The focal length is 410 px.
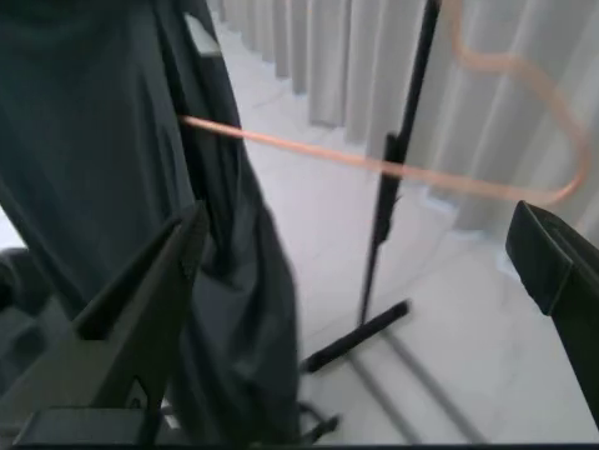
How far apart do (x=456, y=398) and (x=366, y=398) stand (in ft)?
0.858

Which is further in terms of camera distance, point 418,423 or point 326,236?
point 326,236

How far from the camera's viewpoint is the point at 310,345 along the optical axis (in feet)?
4.144

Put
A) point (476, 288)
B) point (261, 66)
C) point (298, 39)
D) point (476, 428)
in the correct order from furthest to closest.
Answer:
point (261, 66) → point (298, 39) → point (476, 288) → point (476, 428)

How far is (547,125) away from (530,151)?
0.112 metres

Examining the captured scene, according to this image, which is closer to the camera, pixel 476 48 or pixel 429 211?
pixel 476 48

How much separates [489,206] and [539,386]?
62.4 centimetres

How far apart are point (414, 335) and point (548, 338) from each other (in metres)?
0.439

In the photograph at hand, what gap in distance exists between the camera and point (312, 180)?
1.792m

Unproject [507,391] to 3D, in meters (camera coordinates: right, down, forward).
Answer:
(0.612, 0.492, 1.143)

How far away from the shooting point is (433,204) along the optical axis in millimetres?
1673

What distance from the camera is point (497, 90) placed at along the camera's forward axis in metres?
1.201

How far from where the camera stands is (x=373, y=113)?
169.9 cm

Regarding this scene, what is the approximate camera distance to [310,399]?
1150mm

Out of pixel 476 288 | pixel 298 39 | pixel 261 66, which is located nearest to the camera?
pixel 476 288

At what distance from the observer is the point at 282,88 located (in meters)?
2.323

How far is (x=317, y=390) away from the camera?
1.170m

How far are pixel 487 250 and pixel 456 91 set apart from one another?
60.5 cm

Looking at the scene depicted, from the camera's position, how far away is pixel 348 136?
194.0cm

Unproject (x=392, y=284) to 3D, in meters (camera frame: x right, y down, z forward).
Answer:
(0.330, 0.209, 1.415)

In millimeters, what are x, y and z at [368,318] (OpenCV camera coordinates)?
(230, 306, 1324)

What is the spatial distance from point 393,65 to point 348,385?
1.152 metres

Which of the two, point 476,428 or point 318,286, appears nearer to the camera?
point 476,428
